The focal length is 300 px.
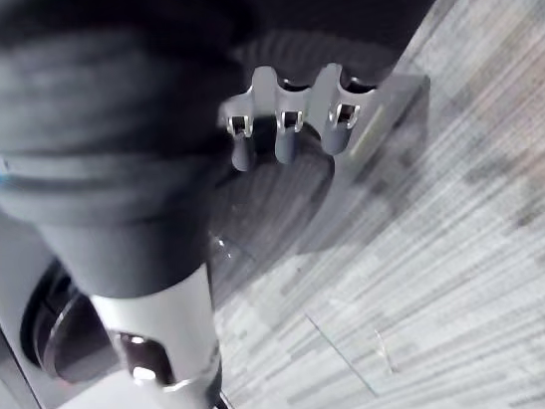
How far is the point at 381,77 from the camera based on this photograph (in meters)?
0.102

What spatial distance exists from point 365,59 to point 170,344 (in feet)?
0.291

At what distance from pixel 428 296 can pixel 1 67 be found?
2.595 ft

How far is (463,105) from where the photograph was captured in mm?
535

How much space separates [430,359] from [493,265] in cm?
30.7

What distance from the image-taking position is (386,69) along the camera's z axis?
0.308 feet

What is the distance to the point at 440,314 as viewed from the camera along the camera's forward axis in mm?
680

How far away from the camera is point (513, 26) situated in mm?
460

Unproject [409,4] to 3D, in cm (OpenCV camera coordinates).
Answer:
(3.1, -4.6, 6.9)

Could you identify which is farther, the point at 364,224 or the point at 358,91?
the point at 364,224

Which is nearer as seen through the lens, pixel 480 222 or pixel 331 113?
pixel 331 113

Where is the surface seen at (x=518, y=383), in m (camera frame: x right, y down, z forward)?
(0.511, 0.372, 0.612)

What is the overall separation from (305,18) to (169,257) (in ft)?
0.184

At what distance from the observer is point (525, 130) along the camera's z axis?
0.490 metres

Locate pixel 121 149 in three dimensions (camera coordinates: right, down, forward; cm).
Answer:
(-2.4, -0.8, 4.7)

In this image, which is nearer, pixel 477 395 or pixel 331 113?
pixel 331 113

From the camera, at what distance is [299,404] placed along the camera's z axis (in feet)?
3.863

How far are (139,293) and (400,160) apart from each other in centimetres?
65.7

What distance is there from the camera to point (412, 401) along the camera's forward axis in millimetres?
807

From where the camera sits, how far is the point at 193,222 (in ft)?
0.203

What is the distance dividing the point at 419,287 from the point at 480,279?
0.126 meters

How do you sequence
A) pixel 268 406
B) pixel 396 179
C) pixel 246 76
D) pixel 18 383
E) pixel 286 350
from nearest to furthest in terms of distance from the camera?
pixel 246 76 < pixel 18 383 < pixel 396 179 < pixel 286 350 < pixel 268 406

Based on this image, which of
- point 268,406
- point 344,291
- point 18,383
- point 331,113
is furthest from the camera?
point 268,406
